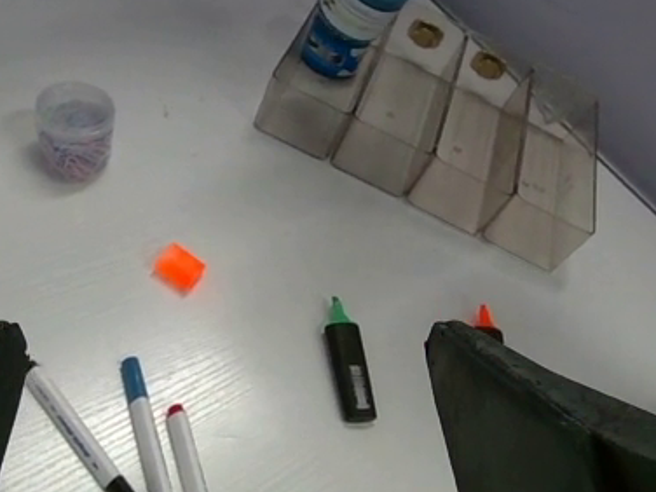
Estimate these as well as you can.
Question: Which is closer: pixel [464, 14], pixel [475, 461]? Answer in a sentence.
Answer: Pixel [475, 461] is nearer.

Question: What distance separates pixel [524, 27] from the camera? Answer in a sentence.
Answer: The depth is 895 millimetres.

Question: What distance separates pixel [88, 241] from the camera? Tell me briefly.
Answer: Somewhere near 486 millimetres.

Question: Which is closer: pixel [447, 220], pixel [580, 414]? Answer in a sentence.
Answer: Pixel [580, 414] is nearer.

